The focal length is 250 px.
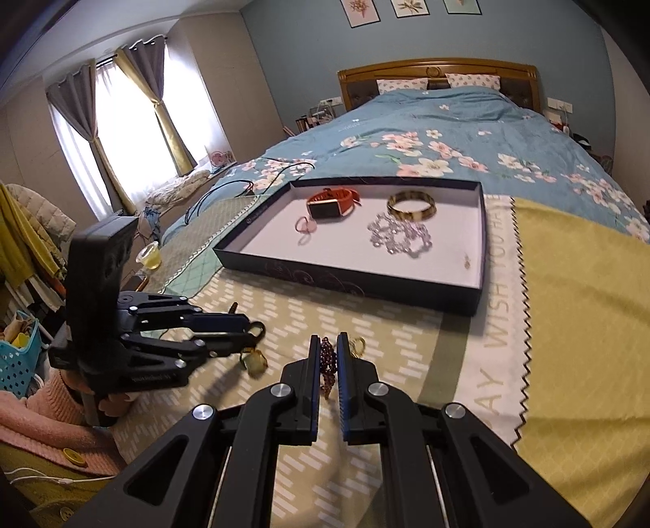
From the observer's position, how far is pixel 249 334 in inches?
7.75

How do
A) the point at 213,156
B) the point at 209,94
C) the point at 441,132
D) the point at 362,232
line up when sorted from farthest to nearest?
1. the point at 213,156
2. the point at 209,94
3. the point at 441,132
4. the point at 362,232

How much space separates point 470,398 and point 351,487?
3.62 inches

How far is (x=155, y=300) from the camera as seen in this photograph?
0.19 meters

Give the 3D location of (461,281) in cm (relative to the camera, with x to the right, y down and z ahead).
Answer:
(11.9, 0.0, 19.7)

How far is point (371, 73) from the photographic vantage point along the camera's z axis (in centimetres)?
163.9

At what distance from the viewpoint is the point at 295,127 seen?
101.45 inches

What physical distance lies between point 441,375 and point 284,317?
0.14m

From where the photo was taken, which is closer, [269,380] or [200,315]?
[269,380]

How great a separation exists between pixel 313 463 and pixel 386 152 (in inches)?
26.64

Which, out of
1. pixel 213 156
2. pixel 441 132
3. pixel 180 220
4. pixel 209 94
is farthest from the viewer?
pixel 213 156

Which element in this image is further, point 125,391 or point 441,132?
point 441,132

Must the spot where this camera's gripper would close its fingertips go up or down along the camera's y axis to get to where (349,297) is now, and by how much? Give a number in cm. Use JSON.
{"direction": "up", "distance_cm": 2.2}

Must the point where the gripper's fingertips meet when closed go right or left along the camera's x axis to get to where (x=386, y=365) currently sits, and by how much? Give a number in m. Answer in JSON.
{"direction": "right", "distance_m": 0.041}

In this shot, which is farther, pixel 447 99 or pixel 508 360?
pixel 447 99

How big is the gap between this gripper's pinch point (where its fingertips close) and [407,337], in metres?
0.08

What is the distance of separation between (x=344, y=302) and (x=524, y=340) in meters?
0.16

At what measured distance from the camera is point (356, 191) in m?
0.35

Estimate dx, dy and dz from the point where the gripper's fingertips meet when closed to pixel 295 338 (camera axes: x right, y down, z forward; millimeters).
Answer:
(-27, 11, 76)

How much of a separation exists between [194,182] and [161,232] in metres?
0.57

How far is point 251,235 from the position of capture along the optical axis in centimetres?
34.7

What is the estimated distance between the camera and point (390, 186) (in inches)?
12.57

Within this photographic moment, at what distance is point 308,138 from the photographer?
1.20 m

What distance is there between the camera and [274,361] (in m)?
0.19

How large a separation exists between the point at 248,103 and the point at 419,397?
117.66 inches

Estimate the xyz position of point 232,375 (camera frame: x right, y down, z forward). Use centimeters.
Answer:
(-8.0, 8.0, 19.1)

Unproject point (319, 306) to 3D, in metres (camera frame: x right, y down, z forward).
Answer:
(-0.006, 0.023, 0.223)
